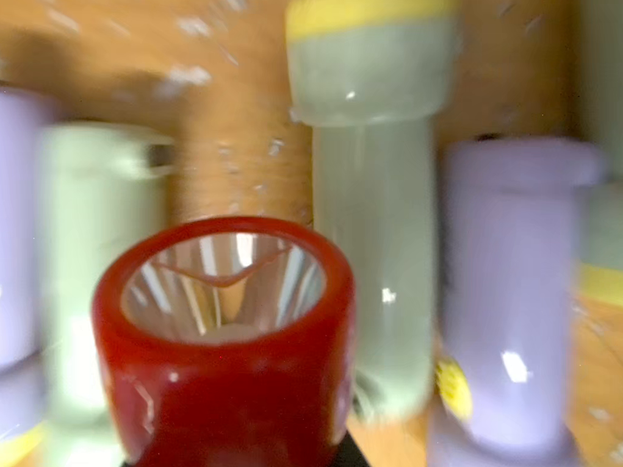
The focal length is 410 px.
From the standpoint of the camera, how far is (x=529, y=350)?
13.5 centimetres

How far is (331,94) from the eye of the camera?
0.353 feet

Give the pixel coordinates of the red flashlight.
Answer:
(225,393)

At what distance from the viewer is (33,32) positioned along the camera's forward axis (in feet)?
0.426

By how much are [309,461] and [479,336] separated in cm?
8.0

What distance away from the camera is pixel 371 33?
0.105 meters

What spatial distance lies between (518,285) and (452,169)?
0.036 m

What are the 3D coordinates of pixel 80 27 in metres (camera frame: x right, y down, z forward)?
(-0.084, -0.070, 0.132)

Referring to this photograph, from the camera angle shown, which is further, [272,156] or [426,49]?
[272,156]

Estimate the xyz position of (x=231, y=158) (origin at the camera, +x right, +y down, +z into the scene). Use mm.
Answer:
(-31, -26, 149)

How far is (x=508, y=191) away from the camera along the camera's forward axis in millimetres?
128

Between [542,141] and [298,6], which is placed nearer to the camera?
[298,6]

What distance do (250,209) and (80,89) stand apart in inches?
3.00

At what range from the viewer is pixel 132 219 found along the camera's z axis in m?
0.120

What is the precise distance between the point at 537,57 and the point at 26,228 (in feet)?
0.577

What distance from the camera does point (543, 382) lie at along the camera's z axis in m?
0.138

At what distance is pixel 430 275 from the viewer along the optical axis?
0.427 feet

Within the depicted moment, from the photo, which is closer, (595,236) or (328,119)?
(328,119)
